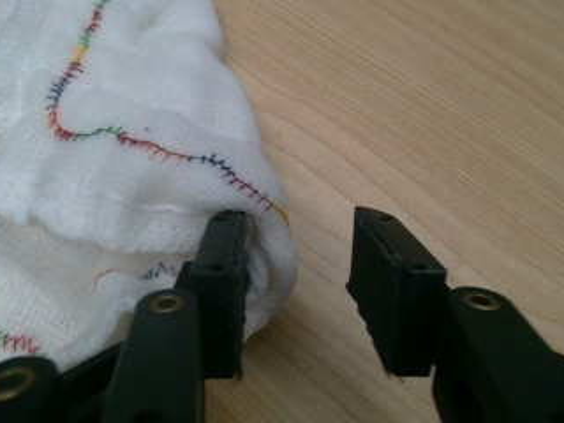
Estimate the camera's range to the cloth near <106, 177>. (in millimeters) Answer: Around 99 millimeters.
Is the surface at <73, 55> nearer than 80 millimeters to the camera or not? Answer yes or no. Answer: No.
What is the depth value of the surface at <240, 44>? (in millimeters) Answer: Around 175 millimeters.
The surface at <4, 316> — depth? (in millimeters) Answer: Around 99 millimeters.
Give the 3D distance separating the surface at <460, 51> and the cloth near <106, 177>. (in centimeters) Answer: Around 17.7 centimeters.
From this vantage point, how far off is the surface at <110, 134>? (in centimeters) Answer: Around 10.5 centimeters.
